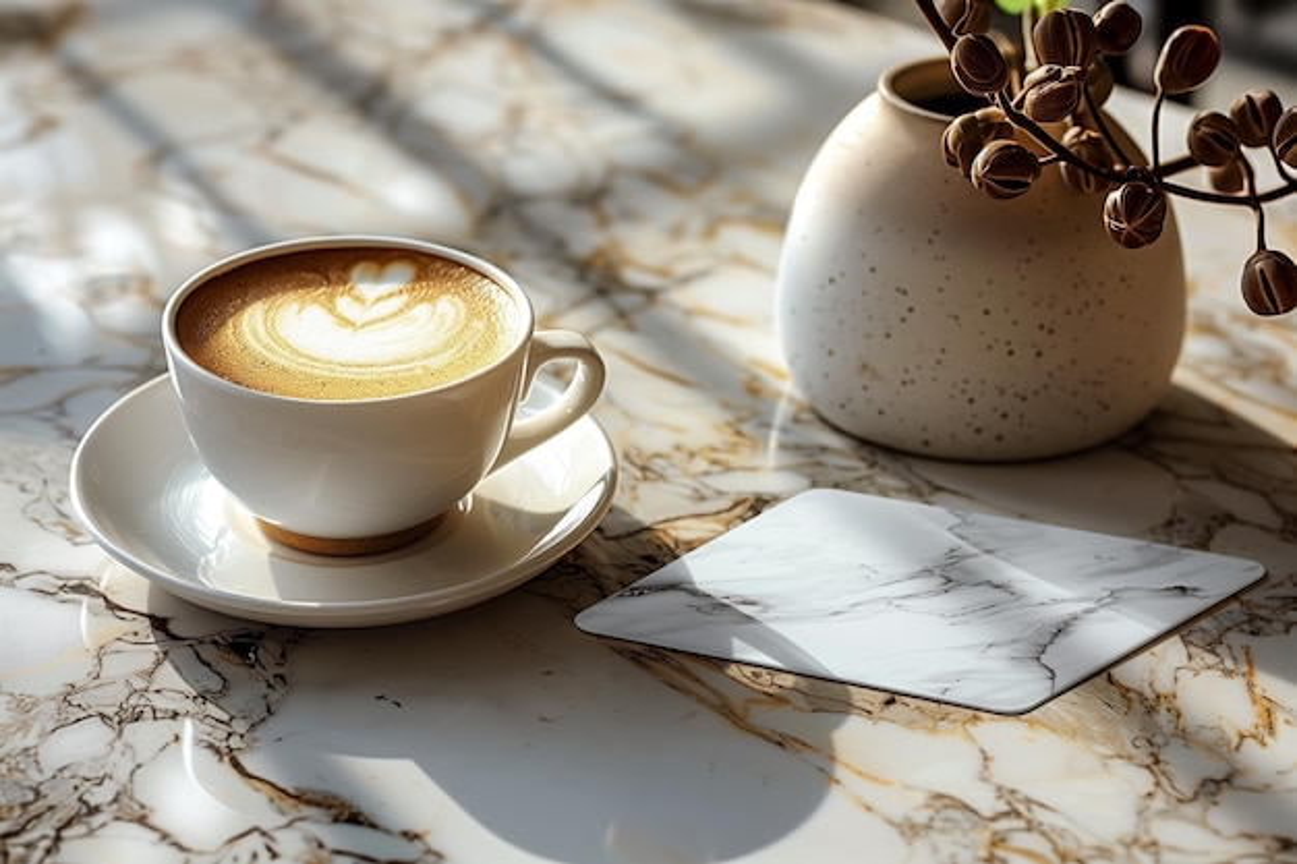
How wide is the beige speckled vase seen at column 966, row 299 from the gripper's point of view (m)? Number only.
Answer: 0.121
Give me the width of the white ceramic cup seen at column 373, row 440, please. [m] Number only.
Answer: 0.108
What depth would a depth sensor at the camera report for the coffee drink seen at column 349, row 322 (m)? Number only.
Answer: 0.764
